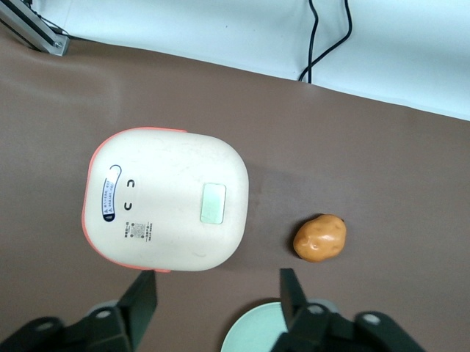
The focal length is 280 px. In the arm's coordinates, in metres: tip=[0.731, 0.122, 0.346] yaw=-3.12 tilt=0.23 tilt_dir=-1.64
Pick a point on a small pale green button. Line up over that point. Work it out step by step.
Small pale green button: at (213, 208)
Going straight down, the gripper lands at: (227, 238)
Gap right in the image ≈ -0.015 m
Gap up in the image ≈ 0.034 m
Image right, in the arm's axes = (cos(yaw), sin(yaw)) = (cos(-3.12), sin(-3.12)) = (-1.000, -0.022)
Image up, in the arm's axes = (-sin(yaw), cos(yaw)) = (0.022, -1.000)
Move = gap right * image right + gap up * image up = -0.015 * (-1.000, -0.022) + 0.034 * (0.022, -1.000) = (0.016, -0.034) m
Target = tip + move = (0.731, 0.122) + (0.016, -0.034) = (0.747, 0.088) m
Length of the move = sqrt(0.016^2 + (-0.034)^2) = 0.038 m
Already lined up (within 0.02 m)? 0.038 >= 0.02, so no
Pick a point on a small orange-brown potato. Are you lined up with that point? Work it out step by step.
Small orange-brown potato: at (319, 241)
Going straight down, the gripper lands at: (227, 238)
Gap right in the image ≈ 0.141 m
Gap up in the image ≈ -0.022 m
Image right, in the arm's axes = (cos(yaw), sin(yaw)) = (cos(-3.12), sin(-3.12)) = (-1.000, -0.022)
Image up, in the arm's axes = (-sin(yaw), cos(yaw)) = (0.022, -1.000)
Move = gap right * image right + gap up * image up = 0.141 * (-1.000, -0.022) + (-0.022) * (0.022, -1.000) = (-0.141, 0.019) m
Target = tip + move = (0.731, 0.122) + (-0.141, 0.019) = (0.590, 0.141) m
Length of the move = sqrt((-0.141)^2 + 0.019^2) = 0.142 m
Lined up (within 0.02 m)? 0.142 >= 0.02, so no
